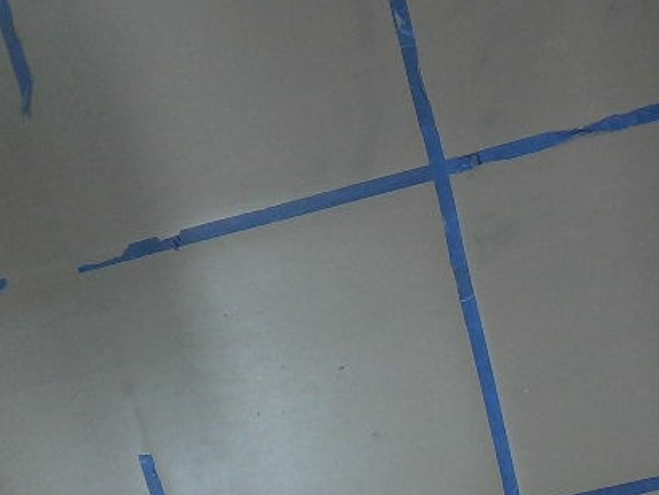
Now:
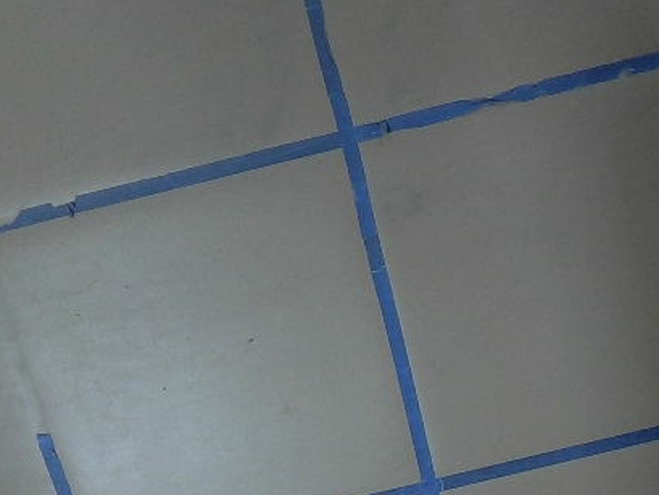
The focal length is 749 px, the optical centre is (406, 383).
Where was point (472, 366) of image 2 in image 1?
[560, 394]
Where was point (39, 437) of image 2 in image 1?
[141, 458]
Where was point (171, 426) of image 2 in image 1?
[265, 449]
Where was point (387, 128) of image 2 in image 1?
[478, 160]
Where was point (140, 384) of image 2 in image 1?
[237, 409]
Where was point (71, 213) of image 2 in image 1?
[176, 246]
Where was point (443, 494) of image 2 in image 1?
out of view
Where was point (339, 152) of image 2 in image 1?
[430, 184]
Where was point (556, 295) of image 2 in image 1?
[646, 323]
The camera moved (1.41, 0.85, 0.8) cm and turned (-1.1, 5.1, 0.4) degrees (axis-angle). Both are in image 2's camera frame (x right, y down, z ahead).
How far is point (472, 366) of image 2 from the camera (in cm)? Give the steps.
In image 1: (560, 394)
Lens distortion: small
Corrected for the turn = (560, 394) rotated by (1.1, -5.1, -0.4) degrees = (492, 379)
Disparity in x = 492 − 472 = 20 px
Pixels from centre = 492 − 406 = 86 px
Depth = (focal length × move right − pixels from centre × move ahead) / disparity = (749 × 1.41 − 86 × 0.8) / 20 = (1056.09 − 68.8) / 20 = 987.29 / 20 = 49.4 cm
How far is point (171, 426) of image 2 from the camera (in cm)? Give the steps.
In image 1: (265, 449)
Lens distortion: small
Corrected for the turn = (265, 449) rotated by (1.1, -5.1, -0.4) degrees = (195, 437)
Disparity in x = 195 − 171 = 24 px
Pixels from centre = 195 − 406 = -211 px
Depth = (focal length × move right − pixels from centre × move ahead) / disparity = (749 × 1.41 − (-211) × 0.8) / 24 = (1056.09 − (-168.8)) / 24 = 1224.89 / 24 = 51.0 cm
